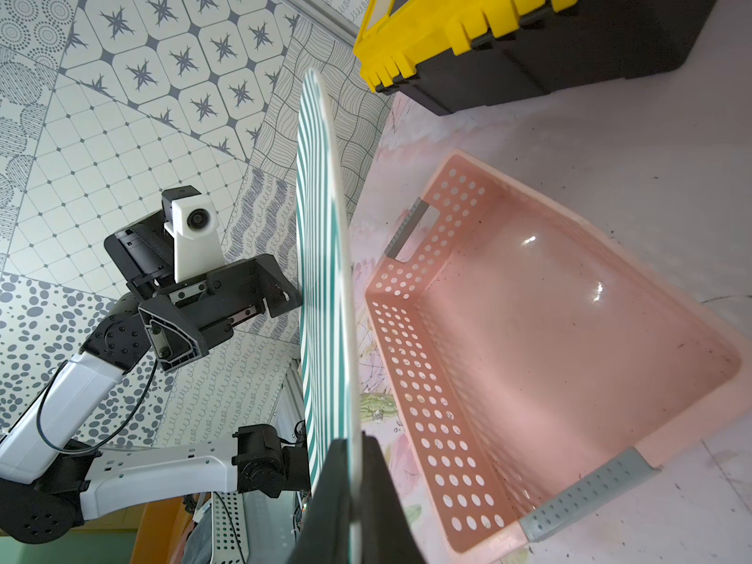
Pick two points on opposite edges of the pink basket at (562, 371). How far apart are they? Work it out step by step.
Real size ~ 29.3 cm
Edge pixels: (429, 185), (630, 486)
Apparent size = sqrt((630 - 429)**2 + (486 - 185)**2) = 362 px
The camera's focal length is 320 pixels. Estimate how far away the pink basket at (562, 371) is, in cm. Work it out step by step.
Depth = focal length * real size / apparent size = 320 * 29.3 / 362 = 25.9 cm
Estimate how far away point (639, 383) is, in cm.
22.2
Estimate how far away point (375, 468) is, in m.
0.079
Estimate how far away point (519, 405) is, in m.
0.291
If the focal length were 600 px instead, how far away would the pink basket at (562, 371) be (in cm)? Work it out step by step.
Depth = focal length * real size / apparent size = 600 * 29.3 / 362 = 48.6 cm
